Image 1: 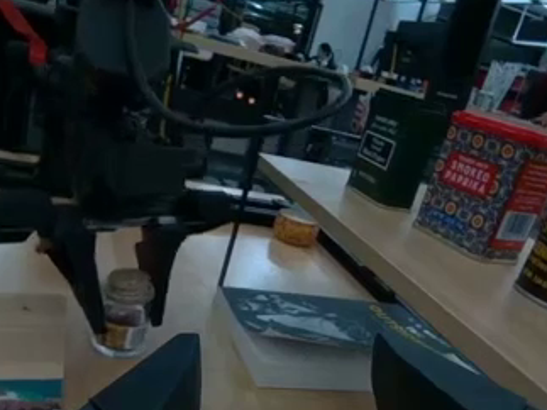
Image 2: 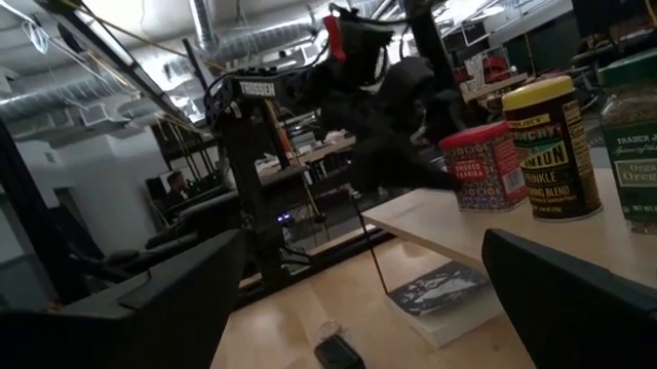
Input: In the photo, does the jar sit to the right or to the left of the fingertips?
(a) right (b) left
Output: a
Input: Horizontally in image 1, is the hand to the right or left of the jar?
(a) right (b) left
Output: a
